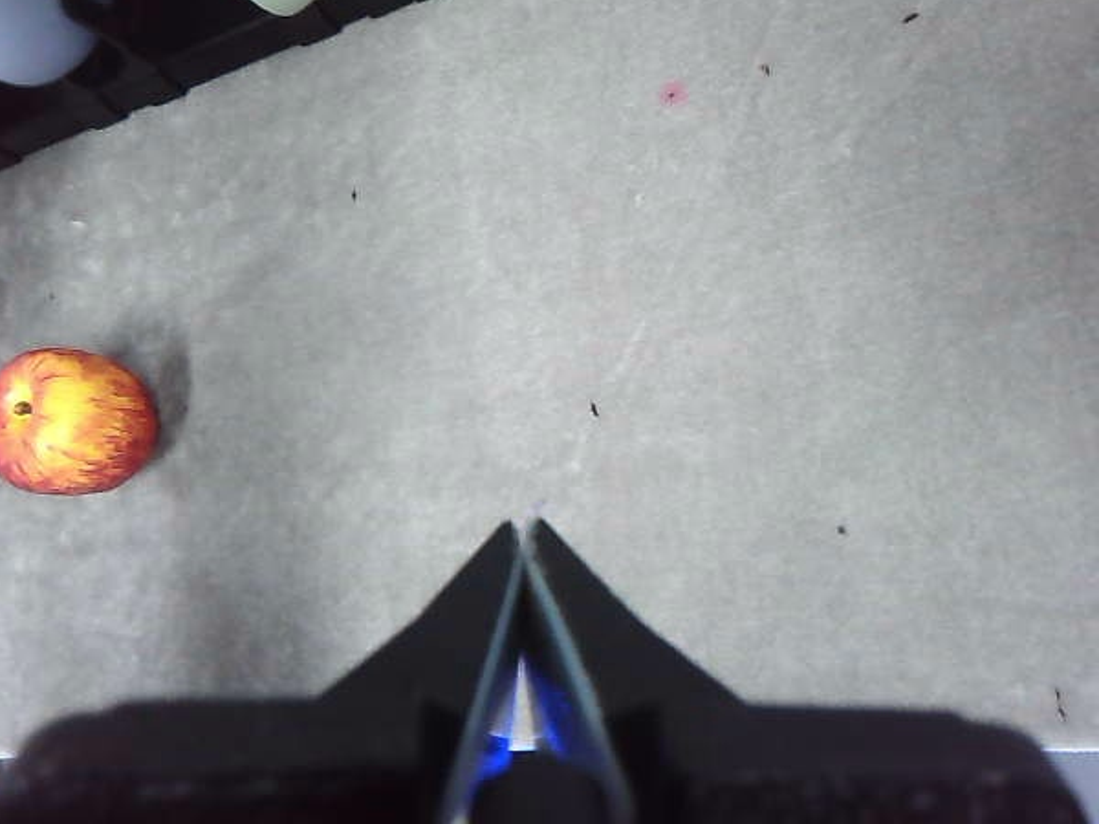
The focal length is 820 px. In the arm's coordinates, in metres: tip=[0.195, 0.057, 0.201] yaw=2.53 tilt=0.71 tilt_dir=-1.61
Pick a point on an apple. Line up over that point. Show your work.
Apple: pixel (68, 422)
Spot straight below the gripper: (741, 552)
Offset right in the picture ≈ -0.293 m
Offset up in the picture ≈ 0.056 m
Picture right, in the arm's axes = (cos(yaw), sin(yaw)) = (cos(2.53), sin(2.53)) = (-0.819, 0.574)
Picture up, in the arm's axes = (-sin(yaw), cos(yaw)) = (-0.574, -0.819)
Move = offset right * picture right + offset up * picture up = -0.293 * (-0.819, 0.574) + 0.056 * (-0.574, -0.819) = (0.208, -0.214) m
Target = tip + move = (0.195, 0.057) + (0.208, -0.214) = (0.403, -0.157) m
Distance to move = sqrt(0.208^2 + (-0.214)^2) = 0.298 m
Lined up already (within 0.02 m)? 0.298 >= 0.02, so no
